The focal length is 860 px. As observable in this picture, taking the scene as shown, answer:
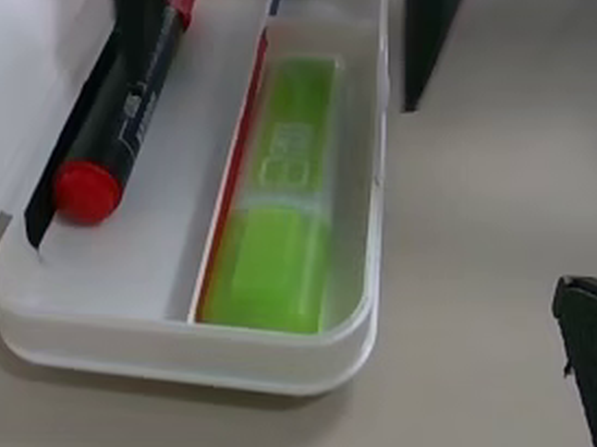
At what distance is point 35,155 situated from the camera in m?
0.201

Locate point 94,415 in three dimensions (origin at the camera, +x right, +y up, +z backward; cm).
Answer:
(-4.1, -3.8, -16.6)

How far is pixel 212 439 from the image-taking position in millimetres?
163

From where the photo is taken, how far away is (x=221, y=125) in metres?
0.243

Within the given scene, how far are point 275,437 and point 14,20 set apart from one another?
0.126m

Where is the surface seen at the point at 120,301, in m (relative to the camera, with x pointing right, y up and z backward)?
(-0.040, -0.018, -0.190)

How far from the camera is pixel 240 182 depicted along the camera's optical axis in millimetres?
211

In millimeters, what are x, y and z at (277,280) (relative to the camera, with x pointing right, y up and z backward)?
(-5, -12, -185)

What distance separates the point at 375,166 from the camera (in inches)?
8.09

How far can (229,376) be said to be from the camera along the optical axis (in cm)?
16.9

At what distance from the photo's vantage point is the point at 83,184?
198 mm

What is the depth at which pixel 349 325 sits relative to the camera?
166mm

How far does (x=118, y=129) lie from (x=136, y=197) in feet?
0.060

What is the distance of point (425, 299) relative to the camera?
7.66 inches

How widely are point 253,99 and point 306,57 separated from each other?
0.079 ft

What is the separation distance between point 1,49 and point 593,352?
16.2cm
